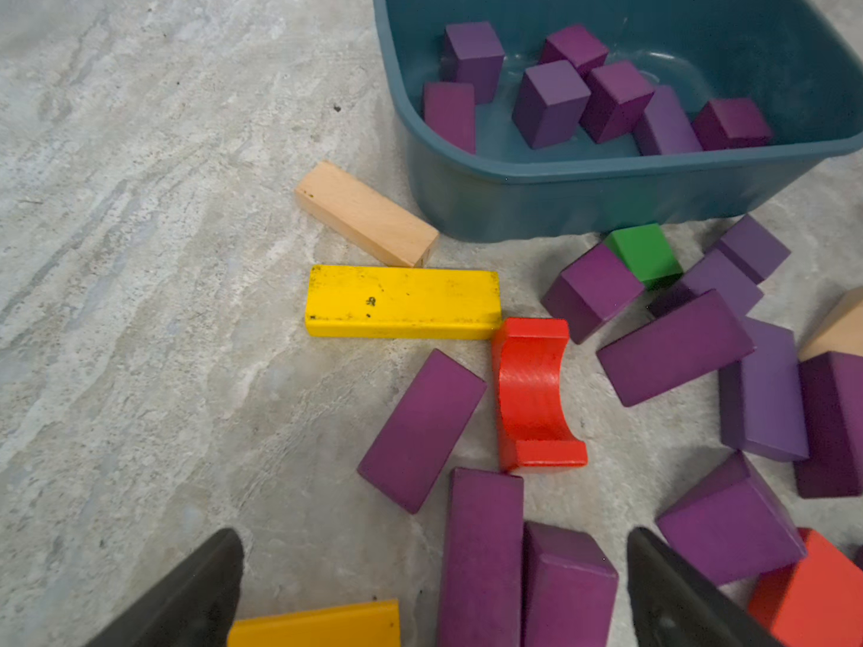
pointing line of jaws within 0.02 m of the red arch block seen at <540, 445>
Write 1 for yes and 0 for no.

0

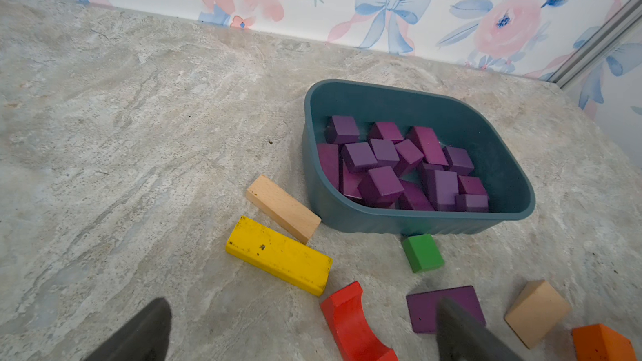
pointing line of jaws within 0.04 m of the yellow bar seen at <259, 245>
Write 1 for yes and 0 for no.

0

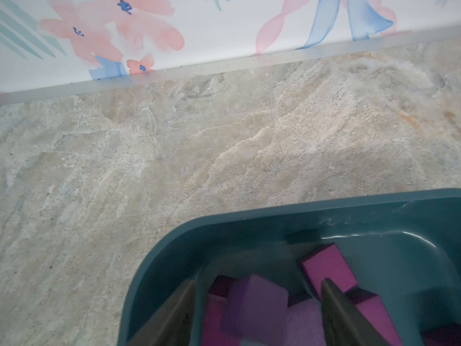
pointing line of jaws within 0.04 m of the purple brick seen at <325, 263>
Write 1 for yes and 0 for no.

0

